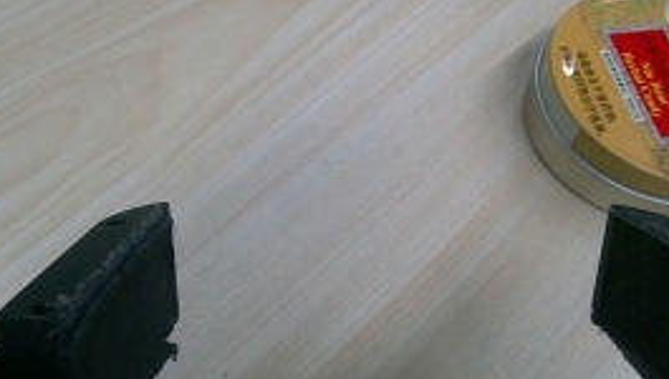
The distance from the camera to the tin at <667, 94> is 0.15 meters.
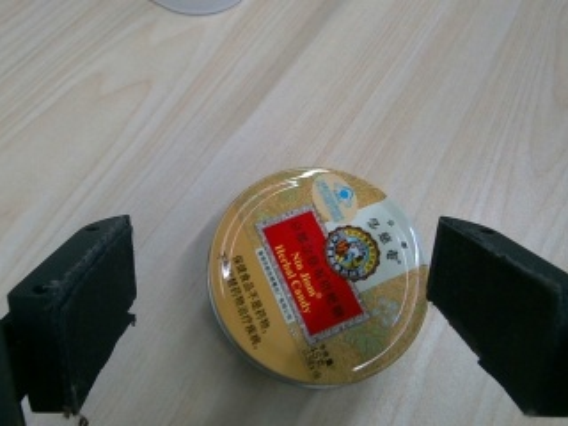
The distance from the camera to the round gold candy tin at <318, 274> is 0.12 meters.
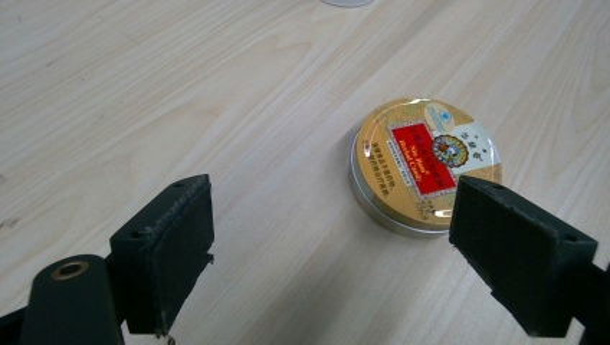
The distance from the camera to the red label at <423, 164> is 0.15 meters.
